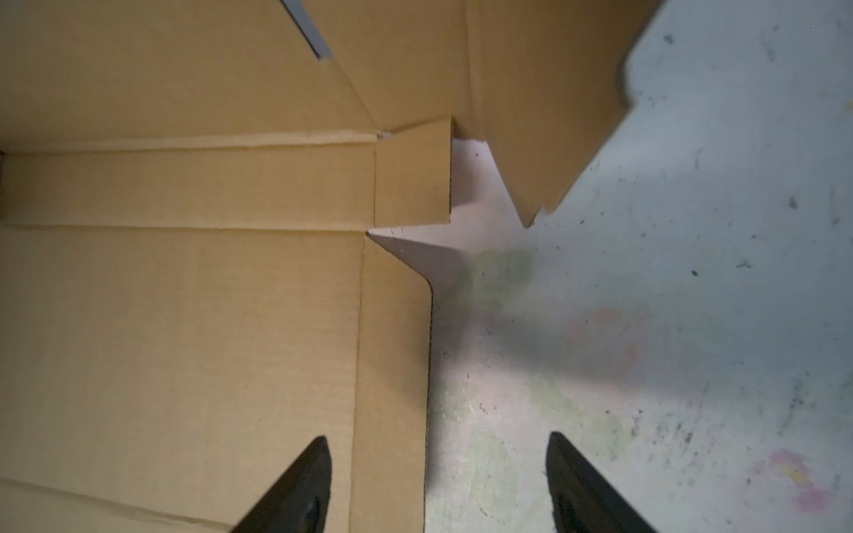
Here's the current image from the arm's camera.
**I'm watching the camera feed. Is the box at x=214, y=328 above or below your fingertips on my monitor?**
Above.

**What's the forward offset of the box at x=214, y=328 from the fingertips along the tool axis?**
8.4 cm.

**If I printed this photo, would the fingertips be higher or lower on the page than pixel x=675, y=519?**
Higher.

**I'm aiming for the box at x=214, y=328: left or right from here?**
Left.

